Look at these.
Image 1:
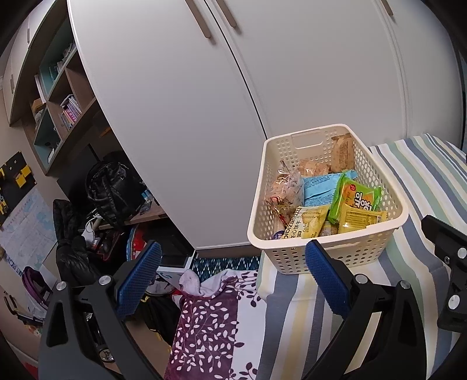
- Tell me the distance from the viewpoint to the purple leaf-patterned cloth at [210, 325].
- 0.576 m, roughly.
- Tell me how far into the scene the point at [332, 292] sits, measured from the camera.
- That's 0.069 m.
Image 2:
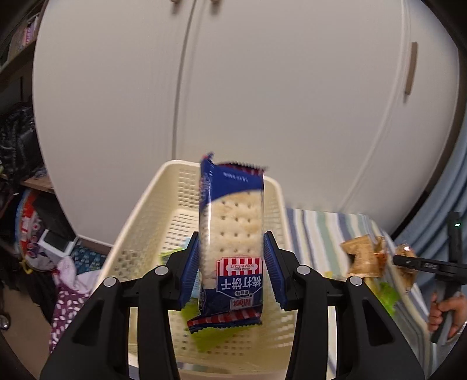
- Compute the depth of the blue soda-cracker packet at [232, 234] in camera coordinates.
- That's 0.111 m.
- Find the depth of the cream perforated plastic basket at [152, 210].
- About 0.248 m from the camera.
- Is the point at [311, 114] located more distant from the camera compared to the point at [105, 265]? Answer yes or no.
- yes
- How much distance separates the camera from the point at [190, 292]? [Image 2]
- 0.079 m.
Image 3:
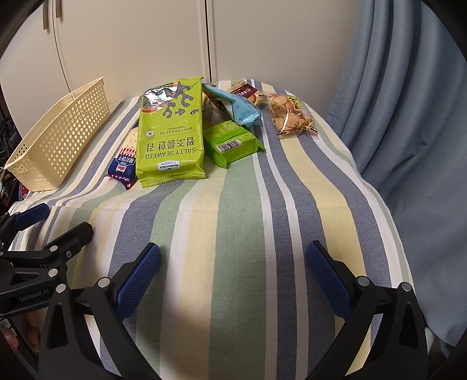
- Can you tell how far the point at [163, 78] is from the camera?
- 0.387 m, roughly.
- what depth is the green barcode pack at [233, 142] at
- Roughly 0.215 m.
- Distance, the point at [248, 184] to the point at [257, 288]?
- 0.097 m or so.
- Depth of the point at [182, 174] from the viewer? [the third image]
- It's roughly 0.195 m from the lens.
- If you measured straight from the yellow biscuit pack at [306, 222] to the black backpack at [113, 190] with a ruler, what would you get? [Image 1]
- Approximately 0.884 m.
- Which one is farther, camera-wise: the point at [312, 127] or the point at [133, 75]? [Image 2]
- The point at [312, 127] is farther.
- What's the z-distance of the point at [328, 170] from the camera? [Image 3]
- Somewhere near 0.186 m.
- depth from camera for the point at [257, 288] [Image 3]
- Roughly 0.099 m.
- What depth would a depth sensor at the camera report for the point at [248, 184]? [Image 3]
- Looks like 0.169 m.
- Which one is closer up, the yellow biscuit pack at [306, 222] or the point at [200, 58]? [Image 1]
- The closer one is the yellow biscuit pack at [306, 222].
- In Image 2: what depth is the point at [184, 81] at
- Depth: 0.260 m.
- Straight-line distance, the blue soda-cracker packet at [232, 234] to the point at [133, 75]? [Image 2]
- I'd say 0.325 m.
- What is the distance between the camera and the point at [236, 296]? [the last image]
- It's about 0.096 m away.
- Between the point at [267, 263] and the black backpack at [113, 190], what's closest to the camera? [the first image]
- That's the point at [267, 263].
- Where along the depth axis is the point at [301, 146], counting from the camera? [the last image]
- I'd say 0.246 m.
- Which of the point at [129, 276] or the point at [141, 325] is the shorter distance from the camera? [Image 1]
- The point at [129, 276].
